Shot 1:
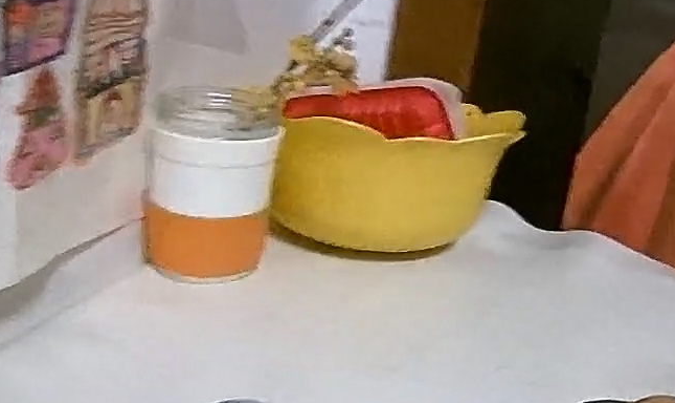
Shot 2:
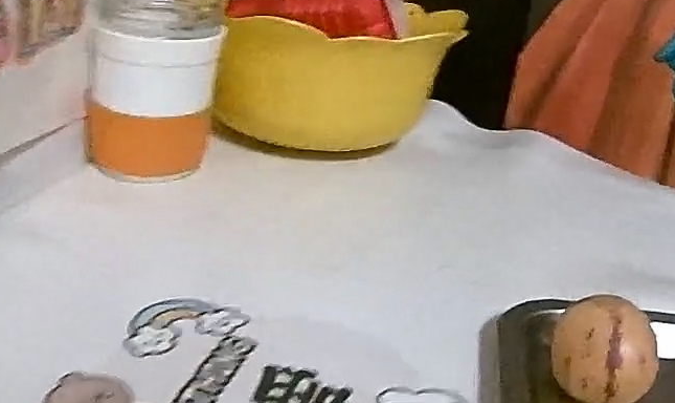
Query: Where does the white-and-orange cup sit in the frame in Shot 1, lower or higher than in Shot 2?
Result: Lower.
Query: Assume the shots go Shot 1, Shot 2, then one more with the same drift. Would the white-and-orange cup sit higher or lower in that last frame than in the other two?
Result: Higher.
